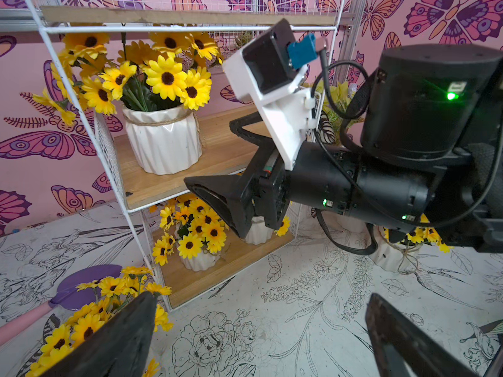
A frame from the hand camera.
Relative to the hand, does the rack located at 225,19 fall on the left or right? left
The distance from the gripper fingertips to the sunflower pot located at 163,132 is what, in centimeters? 22.4 cm
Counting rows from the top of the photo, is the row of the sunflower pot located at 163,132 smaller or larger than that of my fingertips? smaller
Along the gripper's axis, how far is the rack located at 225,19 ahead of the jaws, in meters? 0.184 m
